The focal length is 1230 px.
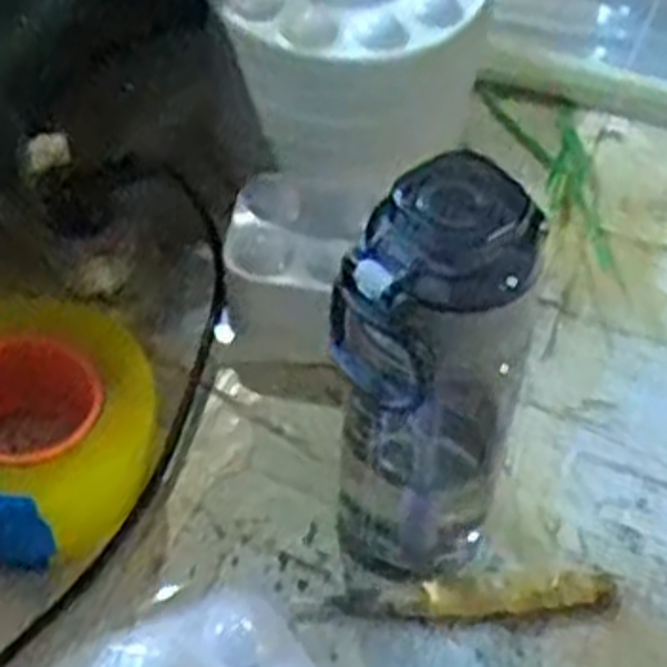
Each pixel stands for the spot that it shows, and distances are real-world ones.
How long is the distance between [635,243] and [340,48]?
0.713ft

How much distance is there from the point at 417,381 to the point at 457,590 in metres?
0.152

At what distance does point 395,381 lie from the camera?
0.487m

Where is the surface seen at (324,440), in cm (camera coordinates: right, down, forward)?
(-0.5, 5.7, 65.1)

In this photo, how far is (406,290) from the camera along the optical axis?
1.497 feet

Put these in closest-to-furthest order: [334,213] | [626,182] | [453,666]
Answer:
[453,666]
[334,213]
[626,182]

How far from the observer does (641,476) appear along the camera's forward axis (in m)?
0.649

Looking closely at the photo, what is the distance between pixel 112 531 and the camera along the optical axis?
1.976 ft

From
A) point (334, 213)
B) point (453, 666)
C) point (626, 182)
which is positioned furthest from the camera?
point (626, 182)

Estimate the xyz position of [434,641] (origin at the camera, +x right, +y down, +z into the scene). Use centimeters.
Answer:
(4.9, 14.7, 58.1)

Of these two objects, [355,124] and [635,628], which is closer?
[635,628]

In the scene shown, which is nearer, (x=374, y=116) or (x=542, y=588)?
(x=542, y=588)

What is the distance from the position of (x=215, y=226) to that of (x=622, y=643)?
348 millimetres

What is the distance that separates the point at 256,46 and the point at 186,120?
0.062m

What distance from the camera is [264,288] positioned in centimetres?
67.7

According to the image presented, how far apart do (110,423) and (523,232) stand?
0.255m

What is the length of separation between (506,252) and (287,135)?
0.296 metres

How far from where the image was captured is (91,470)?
0.610 m

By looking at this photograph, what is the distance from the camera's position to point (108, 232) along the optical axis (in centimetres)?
72.5

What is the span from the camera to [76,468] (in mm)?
607

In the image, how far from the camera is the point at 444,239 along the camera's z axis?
46.9 cm

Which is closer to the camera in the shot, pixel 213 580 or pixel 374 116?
pixel 213 580

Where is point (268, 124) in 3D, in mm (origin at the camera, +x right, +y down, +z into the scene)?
(-39, -123, 739)
